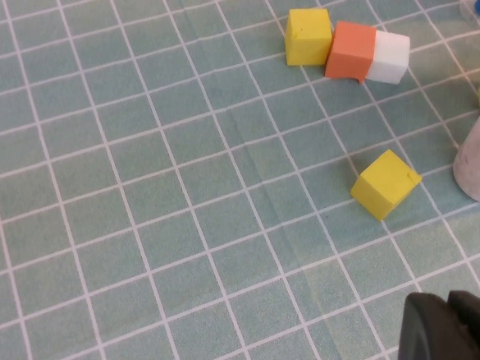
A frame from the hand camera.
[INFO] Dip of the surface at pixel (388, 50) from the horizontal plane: 7°
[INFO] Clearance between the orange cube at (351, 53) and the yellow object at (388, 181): 89 mm
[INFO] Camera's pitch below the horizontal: 63°
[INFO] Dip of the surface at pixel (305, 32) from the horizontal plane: 3°
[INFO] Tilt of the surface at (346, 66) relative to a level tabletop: 87°
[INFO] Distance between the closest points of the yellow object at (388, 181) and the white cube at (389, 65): 93 mm
